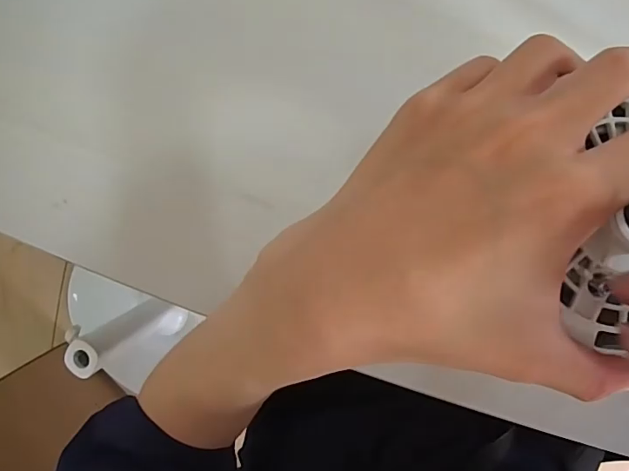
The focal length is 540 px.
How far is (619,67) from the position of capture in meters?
0.158

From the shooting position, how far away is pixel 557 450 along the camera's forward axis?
1.614 ft

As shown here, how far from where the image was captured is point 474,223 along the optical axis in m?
0.157

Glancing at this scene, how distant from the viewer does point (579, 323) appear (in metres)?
0.183

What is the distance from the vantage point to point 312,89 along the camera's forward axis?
316 millimetres

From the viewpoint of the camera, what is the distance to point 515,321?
0.534 feet

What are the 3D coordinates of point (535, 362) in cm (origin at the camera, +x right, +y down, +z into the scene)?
(7.4, 4.2, 16.6)

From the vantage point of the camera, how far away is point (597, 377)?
0.170 meters

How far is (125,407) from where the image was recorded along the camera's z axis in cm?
33.6

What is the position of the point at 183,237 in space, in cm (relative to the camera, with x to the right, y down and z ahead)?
(-8.1, 0.0, 32.5)

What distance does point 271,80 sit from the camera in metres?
0.315
